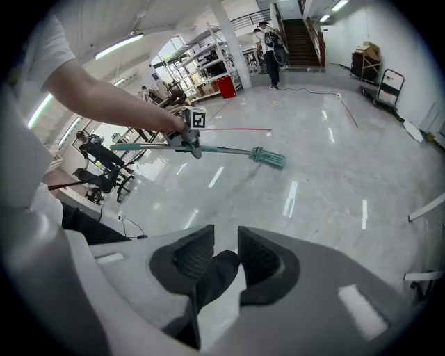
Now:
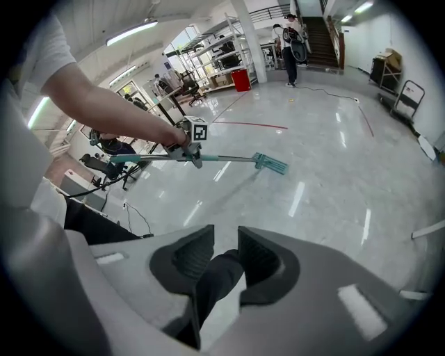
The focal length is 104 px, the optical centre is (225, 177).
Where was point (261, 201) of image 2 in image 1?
[252, 201]
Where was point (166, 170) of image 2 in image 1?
[159, 179]
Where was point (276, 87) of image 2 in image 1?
[260, 91]
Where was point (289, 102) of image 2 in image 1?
[273, 104]
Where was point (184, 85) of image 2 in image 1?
[172, 95]
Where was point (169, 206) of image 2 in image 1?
[163, 214]
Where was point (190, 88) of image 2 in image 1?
[177, 98]
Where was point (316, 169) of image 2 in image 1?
[302, 165]
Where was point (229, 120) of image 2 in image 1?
[218, 127]
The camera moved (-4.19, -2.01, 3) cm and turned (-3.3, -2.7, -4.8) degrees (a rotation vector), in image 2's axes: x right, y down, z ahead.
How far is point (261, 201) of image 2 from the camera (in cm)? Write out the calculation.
Same point in image 1: (252, 201)
Lens distortion: small
Without the rotation = (252, 201) rotated by (3.3, 2.7, 4.8) degrees = (255, 197)
Shift in x = 255 − 261 = -6 px, too small to triangulate
Estimated depth ≈ 72.1 cm
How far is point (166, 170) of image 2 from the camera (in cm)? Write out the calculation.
Same point in image 1: (159, 179)
Lens distortion: too large to triangulate
Estimated depth ≈ 133.2 cm
